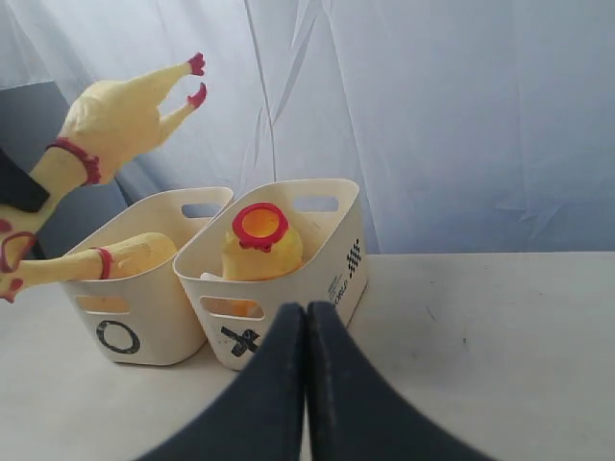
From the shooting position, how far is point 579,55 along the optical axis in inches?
23.86

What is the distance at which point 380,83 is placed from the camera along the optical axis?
71.9cm

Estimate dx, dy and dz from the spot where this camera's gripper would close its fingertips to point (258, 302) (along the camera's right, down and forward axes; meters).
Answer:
(-0.047, 0.060, 0.351)

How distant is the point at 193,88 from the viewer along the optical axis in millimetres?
856

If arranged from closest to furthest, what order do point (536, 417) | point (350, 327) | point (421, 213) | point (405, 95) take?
point (536, 417), point (350, 327), point (405, 95), point (421, 213)

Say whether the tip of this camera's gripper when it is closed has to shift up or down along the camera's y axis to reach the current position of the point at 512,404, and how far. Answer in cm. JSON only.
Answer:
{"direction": "down", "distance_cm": 14.9}

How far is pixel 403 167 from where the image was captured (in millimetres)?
777

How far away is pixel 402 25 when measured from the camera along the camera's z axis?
66.6 centimetres

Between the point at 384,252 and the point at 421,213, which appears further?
the point at 384,252

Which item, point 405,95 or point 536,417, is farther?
point 405,95

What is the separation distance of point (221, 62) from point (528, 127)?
493 mm

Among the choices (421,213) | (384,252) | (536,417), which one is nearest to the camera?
(536,417)

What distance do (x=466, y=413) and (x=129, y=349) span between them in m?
0.398

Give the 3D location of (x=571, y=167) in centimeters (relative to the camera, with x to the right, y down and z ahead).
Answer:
(37.9, -6.1, 68.2)

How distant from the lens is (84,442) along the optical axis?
1.708ft

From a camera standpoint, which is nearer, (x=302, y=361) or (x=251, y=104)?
(x=302, y=361)

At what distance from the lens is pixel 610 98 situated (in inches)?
24.38

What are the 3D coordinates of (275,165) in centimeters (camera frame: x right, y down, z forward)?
(-5.6, -8.2, 86.8)

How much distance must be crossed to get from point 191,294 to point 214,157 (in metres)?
0.452

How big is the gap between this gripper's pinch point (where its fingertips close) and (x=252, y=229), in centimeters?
31.4

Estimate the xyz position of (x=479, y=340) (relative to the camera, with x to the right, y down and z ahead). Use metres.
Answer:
(0.192, 0.144, 0.525)

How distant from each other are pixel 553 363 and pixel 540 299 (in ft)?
0.336

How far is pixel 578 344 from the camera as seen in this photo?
0.491 metres

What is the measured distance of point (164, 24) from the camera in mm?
809

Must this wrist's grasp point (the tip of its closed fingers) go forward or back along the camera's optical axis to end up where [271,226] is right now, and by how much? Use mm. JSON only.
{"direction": "forward", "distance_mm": 315}

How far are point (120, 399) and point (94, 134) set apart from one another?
323 mm

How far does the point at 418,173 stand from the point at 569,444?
1.490 feet
